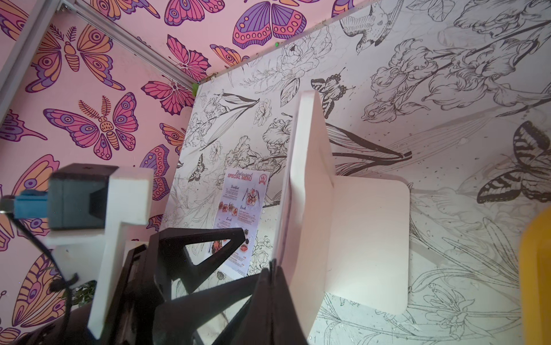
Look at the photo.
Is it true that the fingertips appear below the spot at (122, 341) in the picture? No.
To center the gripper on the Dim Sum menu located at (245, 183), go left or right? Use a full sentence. To line up with the Dim Sum menu located at (245, 183), the gripper must shift left.
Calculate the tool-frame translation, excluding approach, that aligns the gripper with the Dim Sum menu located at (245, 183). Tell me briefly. Shift 58 mm left and 133 mm down.
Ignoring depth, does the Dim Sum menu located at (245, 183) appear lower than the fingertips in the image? No.
